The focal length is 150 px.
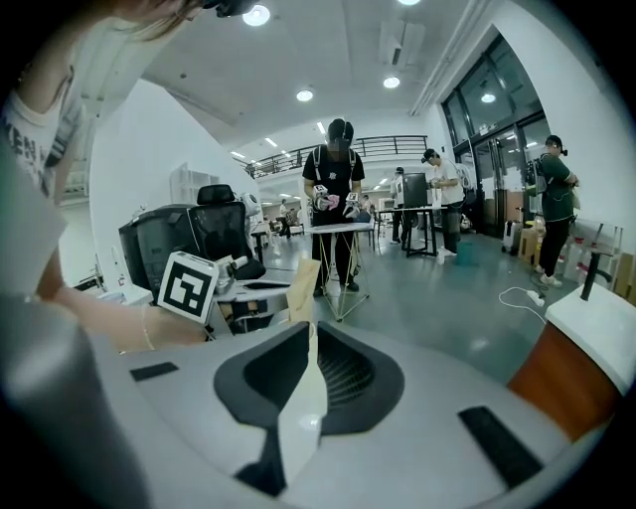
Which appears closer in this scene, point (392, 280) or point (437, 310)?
point (437, 310)

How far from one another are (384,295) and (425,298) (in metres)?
0.37

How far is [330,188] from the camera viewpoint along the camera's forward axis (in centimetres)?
119.9

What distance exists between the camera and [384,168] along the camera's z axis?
4.48 m

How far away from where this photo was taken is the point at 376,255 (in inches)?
91.56

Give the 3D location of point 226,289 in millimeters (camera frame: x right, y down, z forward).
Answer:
(-120, 50, 176)

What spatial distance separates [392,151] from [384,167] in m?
0.68

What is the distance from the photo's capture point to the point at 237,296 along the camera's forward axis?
0.566 ft

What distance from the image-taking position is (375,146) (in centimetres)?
439.7

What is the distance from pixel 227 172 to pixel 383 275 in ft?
12.44

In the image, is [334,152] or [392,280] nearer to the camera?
[334,152]

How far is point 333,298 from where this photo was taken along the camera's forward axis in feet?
4.44

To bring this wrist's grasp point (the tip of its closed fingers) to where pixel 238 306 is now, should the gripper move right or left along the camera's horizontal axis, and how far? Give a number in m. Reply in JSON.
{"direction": "left", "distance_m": 0.093}

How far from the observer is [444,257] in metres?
1.66

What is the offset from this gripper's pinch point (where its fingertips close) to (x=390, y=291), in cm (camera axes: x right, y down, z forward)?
(68.0, 32.4, 119.4)

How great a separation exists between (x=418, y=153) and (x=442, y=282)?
4.86 meters

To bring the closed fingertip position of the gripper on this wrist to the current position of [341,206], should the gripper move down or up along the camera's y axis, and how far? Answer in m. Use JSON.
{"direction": "up", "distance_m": 0.441}

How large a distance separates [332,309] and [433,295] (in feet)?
2.95

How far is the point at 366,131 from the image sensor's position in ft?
14.60

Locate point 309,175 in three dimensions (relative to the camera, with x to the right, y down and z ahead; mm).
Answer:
(-72, -640, 1180)

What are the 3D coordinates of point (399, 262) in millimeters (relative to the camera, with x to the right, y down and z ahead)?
(1119, 156, 1901)

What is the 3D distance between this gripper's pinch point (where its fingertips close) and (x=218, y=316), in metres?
0.13

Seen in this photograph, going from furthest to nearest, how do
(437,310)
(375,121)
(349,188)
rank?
(375,121) → (349,188) → (437,310)

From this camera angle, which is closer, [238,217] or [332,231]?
[332,231]

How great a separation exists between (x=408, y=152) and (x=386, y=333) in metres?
5.62

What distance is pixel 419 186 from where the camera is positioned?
167.5 cm

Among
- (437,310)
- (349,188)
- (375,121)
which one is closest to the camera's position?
(437,310)
